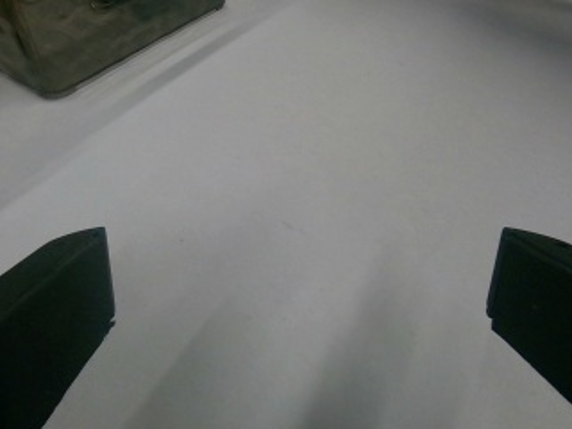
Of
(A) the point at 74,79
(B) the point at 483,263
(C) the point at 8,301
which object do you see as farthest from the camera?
(A) the point at 74,79

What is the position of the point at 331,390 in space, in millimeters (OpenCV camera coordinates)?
(14, 54, 119)

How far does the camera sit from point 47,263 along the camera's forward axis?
70 mm

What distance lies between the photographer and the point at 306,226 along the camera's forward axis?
158 mm

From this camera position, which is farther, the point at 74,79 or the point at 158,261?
the point at 74,79

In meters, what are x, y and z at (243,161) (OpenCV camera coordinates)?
(-0.019, -0.024, 0.177)

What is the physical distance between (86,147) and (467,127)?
195 millimetres

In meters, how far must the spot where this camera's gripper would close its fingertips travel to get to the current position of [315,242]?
0.041

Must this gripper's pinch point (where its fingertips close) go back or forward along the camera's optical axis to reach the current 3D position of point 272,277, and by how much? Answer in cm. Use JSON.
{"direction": "forward", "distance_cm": 2.7}

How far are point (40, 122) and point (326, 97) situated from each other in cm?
14.5

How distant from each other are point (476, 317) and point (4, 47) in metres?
0.231

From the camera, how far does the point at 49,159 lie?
161mm

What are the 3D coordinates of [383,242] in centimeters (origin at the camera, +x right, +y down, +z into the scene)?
(3.9, 1.1, 15.9)

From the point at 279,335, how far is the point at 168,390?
1.50 inches

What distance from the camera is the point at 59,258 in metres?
0.072

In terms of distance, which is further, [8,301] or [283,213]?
[283,213]

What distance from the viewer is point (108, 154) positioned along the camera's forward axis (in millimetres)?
168

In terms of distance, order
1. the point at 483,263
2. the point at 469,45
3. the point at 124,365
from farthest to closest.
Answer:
1. the point at 469,45
2. the point at 483,263
3. the point at 124,365

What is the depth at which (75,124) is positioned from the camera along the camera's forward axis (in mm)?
177

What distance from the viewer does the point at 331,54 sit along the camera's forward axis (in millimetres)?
249

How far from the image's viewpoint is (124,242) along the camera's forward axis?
0.141 meters

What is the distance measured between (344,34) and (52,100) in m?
0.189

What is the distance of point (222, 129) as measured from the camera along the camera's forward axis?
188 millimetres

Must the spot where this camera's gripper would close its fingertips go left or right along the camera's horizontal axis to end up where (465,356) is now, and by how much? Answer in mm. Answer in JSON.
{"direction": "right", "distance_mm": 57}

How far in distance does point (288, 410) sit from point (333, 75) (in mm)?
186

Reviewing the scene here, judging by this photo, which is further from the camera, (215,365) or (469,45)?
(469,45)

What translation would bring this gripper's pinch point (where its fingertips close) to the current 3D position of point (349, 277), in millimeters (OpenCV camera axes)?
(20, 16, 32)
